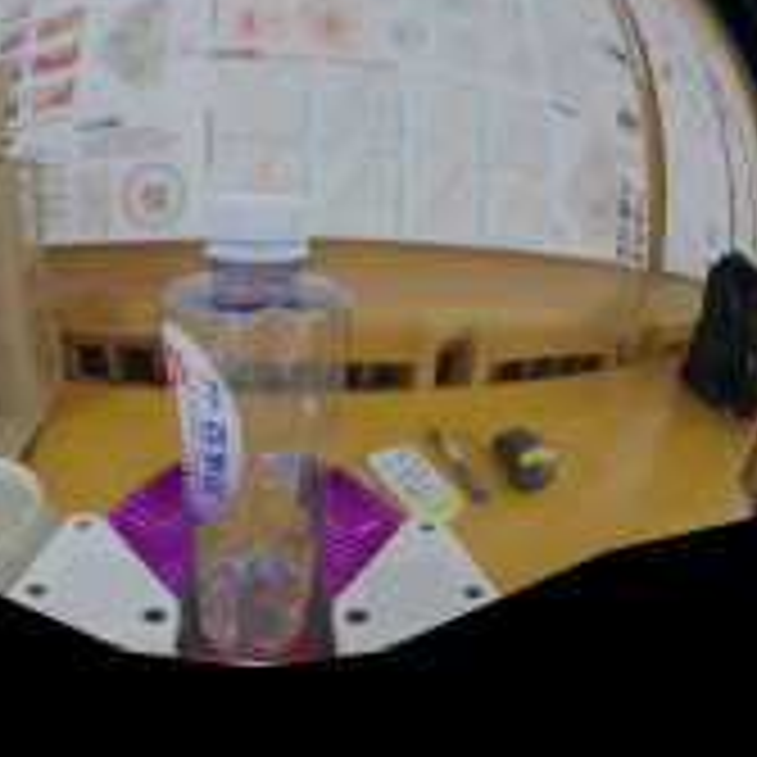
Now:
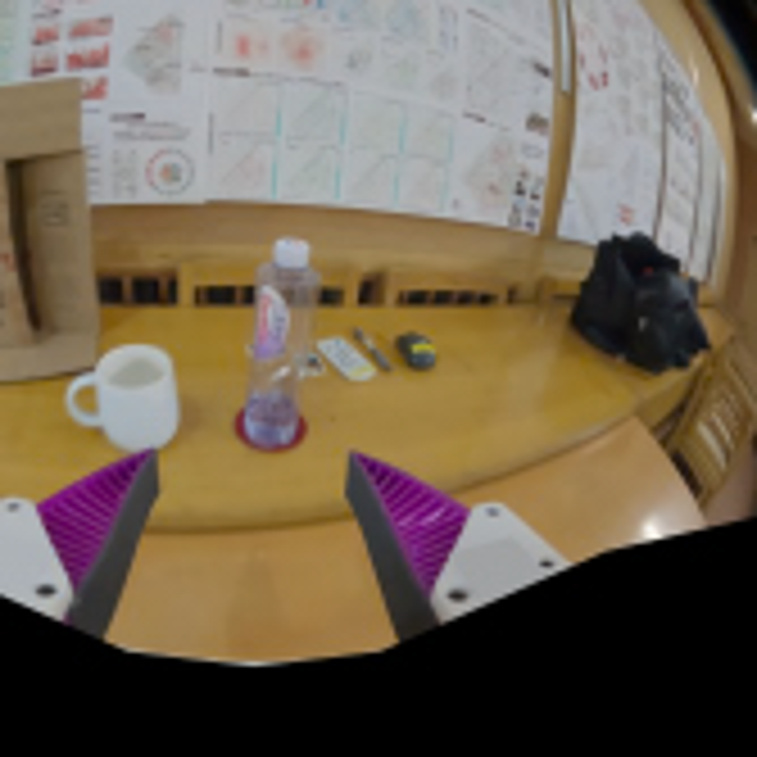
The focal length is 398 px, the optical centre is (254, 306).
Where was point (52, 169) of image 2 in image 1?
out of view
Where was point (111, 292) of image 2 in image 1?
[93, 364]
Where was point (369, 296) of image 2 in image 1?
[449, 375]
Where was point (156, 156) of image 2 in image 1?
[135, 174]
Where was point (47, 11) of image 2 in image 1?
[17, 13]
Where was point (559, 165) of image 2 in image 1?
[656, 175]
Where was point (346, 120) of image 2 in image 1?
[403, 112]
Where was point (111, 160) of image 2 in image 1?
[78, 183]
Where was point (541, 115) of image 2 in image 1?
[630, 111]
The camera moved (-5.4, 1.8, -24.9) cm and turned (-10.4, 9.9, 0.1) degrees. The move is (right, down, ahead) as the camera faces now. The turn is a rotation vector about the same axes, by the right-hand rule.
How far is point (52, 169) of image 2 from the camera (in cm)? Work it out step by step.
Same point in image 1: out of view, so can't triangulate
Estimated depth ≈ 49.1 cm
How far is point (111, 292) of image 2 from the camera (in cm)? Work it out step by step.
Same point in image 1: (93, 364)
Lens distortion: too large to triangulate
Estimated depth ≈ 79.0 cm
